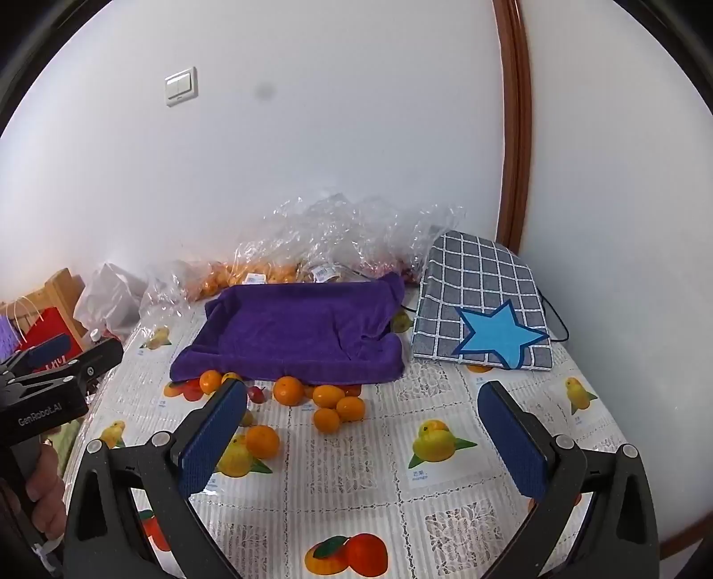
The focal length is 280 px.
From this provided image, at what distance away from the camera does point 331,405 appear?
1.097 feet

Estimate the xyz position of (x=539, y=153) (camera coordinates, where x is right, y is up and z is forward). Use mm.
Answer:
(428, 360, 485)

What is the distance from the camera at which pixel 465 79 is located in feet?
1.510

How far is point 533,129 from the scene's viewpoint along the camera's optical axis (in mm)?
475

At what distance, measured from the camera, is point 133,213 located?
1.793 feet

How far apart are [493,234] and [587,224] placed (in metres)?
0.325

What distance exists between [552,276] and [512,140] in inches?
13.83

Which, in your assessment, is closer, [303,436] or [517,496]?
[517,496]

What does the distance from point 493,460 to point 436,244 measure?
0.425 metres

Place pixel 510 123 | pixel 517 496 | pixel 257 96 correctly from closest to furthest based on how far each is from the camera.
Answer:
1. pixel 517 496
2. pixel 257 96
3. pixel 510 123

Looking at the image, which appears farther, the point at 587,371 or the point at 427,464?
the point at 587,371

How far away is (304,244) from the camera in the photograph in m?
0.607

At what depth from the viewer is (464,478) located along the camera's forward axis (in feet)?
0.816

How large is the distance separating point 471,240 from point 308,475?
54.4 cm

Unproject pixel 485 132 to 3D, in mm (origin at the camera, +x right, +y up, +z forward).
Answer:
(312, 430, 542)

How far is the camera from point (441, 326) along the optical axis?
17.25 inches

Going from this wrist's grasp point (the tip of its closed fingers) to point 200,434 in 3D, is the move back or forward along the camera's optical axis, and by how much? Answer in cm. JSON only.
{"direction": "back", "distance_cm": 5.9}

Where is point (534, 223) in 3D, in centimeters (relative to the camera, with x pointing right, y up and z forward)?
(43.8, 20.0, 57.6)

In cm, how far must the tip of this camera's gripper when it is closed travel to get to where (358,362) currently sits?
24.0

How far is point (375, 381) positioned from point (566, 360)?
0.340 meters

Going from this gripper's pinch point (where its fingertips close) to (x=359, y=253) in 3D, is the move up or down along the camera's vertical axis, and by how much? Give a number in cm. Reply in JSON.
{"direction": "up", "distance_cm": 14.2}

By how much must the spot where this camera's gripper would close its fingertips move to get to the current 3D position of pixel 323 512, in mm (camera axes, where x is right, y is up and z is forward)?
(-42, -187, 99)

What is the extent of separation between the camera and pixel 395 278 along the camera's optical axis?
0.520 m

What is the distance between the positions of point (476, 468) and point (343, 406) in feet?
0.595

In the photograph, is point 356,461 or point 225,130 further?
point 225,130

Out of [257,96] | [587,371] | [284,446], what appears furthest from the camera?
[257,96]

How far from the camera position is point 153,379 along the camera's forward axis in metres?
0.371
